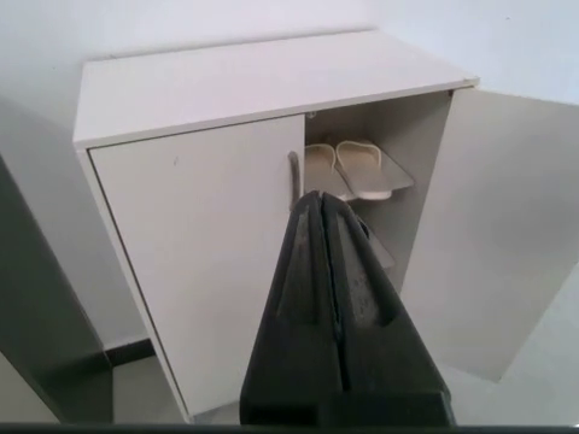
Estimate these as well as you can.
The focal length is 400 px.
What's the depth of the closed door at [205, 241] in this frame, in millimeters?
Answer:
About 531 mm.
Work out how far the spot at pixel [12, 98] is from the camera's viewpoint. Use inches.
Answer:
Close to 23.7 in.
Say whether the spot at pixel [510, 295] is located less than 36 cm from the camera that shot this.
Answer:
No.
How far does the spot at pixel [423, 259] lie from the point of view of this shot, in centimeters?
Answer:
It's 71.7 cm away.
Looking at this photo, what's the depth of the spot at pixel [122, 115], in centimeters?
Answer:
Depth: 44.1 cm.
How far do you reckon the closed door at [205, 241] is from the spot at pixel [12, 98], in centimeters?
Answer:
Best guess: 37.3 cm.
